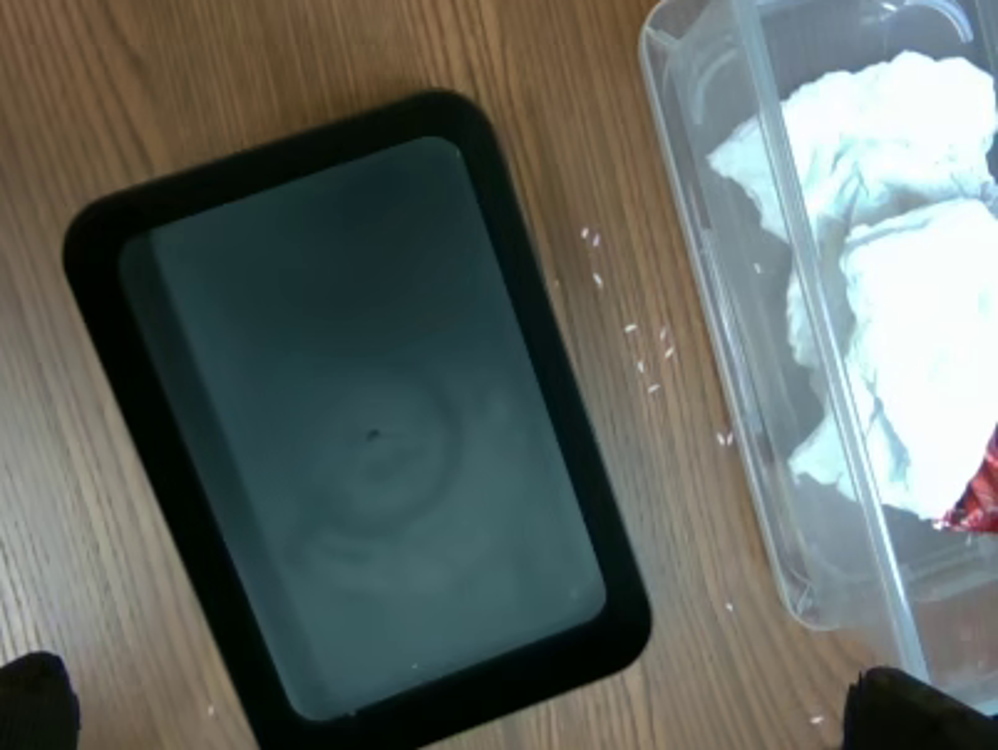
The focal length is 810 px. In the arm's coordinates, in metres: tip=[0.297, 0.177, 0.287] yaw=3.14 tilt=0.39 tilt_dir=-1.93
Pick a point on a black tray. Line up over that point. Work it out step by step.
Black tray: pixel (363, 438)
Going straight down, the gripper lands at: (374, 428)
Gap right in the image ~ -0.005 m
Gap up in the image ~ -0.005 m
Image right, in the arm's axes = (cos(yaw), sin(yaw)) = (cos(3.14), sin(3.14)) = (-1.000, 0.002)
Image up, in the arm's axes = (-sin(yaw), cos(yaw)) = (-0.002, -1.000)
Move = gap right * image right + gap up * image up = -0.005 * (-1.000, 0.002) + (-0.005) * (-0.002, -1.000) = (0.005, 0.005) m
New position = tip + move = (0.297, 0.177) + (0.005, 0.005) = (0.302, 0.182) m
Length of the move = sqrt(0.005**2 + 0.005**2) = 0.007 m
Lined up to begin with (within 0.02 m)? 0.007 < 0.02, so yes
